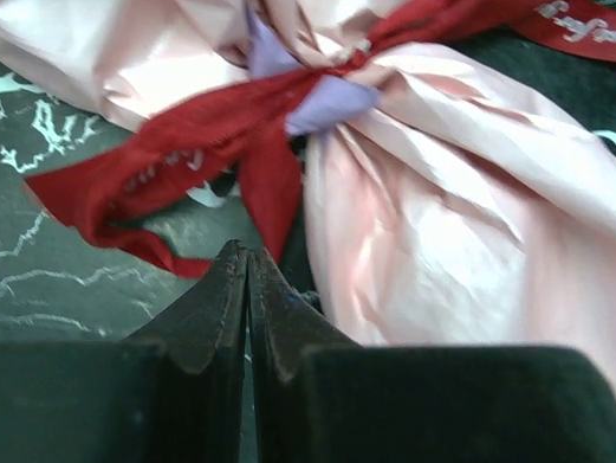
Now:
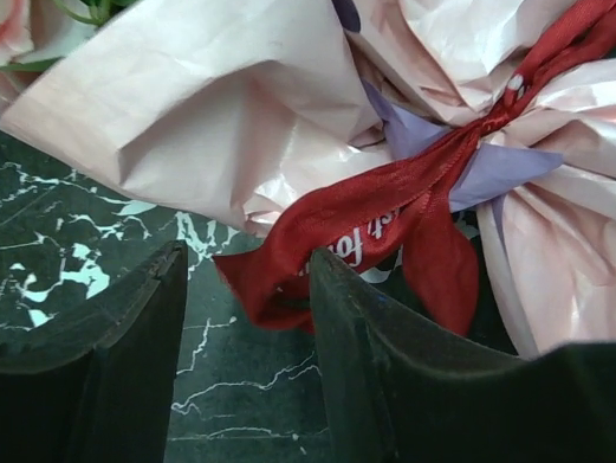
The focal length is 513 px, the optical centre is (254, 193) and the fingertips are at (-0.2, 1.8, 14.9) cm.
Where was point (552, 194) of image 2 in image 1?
[367, 139]
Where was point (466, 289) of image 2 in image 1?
[286, 207]
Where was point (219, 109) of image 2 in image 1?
out of view
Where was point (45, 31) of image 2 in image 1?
out of view
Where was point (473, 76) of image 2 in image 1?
[327, 24]
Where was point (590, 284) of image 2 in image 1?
[381, 228]
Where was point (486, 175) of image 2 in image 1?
[321, 104]
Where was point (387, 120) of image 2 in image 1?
[253, 42]
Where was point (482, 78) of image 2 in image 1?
[334, 29]
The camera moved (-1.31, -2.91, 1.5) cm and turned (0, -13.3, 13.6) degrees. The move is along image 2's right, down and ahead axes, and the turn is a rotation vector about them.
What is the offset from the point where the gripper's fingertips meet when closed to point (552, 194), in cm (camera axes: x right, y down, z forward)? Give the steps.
Same point in image 1: (367, 139)
Lens distortion: small
With the camera's turn undone = (367, 139) rotated by (0, 13.3, -13.6) degrees = (482, 93)
Disparity in y = 93 - 194 = -101 px
Pixels from centre = 93 - 193 = -100 px
Depth = (focal length × move down - pixels from centre × move ahead) / disparity = (513 × (-2.91) - (-100) × 1.5) / (-101) = (-1492.83 - (-150)) / (-101) = -1342.83 / (-101) = 13.3 cm
Right of the camera = (x - centre x) × depth / focal length = (552 - 254) × 13.3 / 513 = 7.7 cm
Down from the camera = (y - centre y) × depth / focal length = (194 - 193) × 13.3 / 513 = 0.0 cm
Offset = (right, down, depth) - fingertips = (7.7, 0.0, 13.3) - (-0.2, 1.8, 14.9) = (7.9, -1.8, -1.6) cm
Between the fingers? no
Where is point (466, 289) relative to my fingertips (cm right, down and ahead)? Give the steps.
Same point in image 1: (286, 207)
Lens distortion: small
With the camera's turn undone = (286, 207) rotated by (0, 13.3, -13.6) degrees = (411, 185)
Disparity in y = 185 - 289 = -104 px
Pixels from centre = 185 - 193 = -8 px
Depth = (focal length × move down - pixels from centre × move ahead) / disparity = (513 × (-2.91) - (-8) × 1.5) / (-104) = (-1492.83 - (-12)) / (-104) = -1480.83 / (-104) = 14.2 cm
Right of the camera = (x - centre x) × depth / focal length = (466 - 254) × 14.2 / 513 = 5.9 cm
Down from the camera = (y - centre y) × depth / focal length = (289 - 193) × 14.2 / 513 = 2.7 cm
Offset = (right, down, depth) - fingertips = (5.9, 2.7, 14.2) - (-0.2, 1.8, 14.9) = (6.1, 0.9, -0.7) cm
Between the fingers? no
